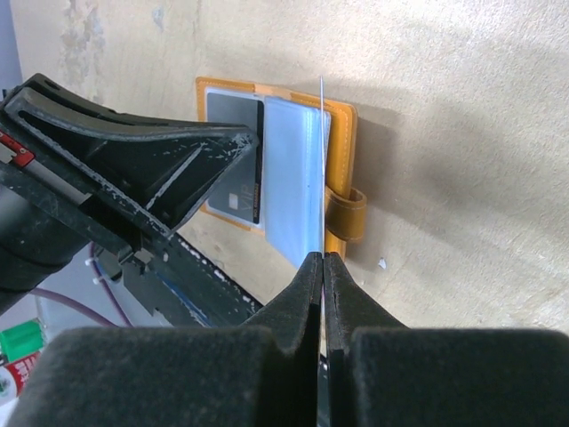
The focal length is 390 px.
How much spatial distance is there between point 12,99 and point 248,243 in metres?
0.169

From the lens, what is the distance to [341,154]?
0.635ft

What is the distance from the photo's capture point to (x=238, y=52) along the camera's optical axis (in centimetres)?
25.7

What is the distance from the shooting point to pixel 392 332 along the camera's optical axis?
1.32 inches

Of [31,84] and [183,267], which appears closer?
[31,84]

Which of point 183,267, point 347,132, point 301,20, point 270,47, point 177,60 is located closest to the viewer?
point 347,132

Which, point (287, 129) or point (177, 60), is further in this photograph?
point (177, 60)

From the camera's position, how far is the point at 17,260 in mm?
215

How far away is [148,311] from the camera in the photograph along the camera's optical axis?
0.458 m

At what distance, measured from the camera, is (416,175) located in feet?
0.623

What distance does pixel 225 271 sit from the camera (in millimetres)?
341

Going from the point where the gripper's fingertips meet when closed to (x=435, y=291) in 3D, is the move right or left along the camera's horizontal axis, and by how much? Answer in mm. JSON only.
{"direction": "right", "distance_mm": 66}

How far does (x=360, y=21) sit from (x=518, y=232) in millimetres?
127

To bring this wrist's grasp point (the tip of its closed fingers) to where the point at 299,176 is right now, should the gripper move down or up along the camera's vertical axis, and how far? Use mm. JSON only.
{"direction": "up", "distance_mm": 38}

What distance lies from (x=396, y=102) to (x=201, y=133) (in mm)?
110

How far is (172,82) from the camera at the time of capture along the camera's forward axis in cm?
31.8

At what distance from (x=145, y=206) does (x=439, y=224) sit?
161mm

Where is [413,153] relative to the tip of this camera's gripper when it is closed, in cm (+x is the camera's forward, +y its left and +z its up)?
(3.9, -5.0, 4.8)

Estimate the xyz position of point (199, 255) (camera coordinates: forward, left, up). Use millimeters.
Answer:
(360, 76, -38)

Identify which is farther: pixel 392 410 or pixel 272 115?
pixel 272 115

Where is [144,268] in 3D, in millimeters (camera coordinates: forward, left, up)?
(435, 150, -59)

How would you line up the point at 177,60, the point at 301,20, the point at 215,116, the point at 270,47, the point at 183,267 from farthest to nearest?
the point at 183,267
the point at 177,60
the point at 215,116
the point at 270,47
the point at 301,20

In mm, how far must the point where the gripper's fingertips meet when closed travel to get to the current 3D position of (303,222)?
72

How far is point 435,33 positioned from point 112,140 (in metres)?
0.164

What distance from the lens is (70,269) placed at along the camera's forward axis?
61.2 cm

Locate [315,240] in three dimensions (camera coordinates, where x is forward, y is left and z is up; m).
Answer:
(0.212, -0.017, -0.015)

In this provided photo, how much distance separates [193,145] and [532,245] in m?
0.183
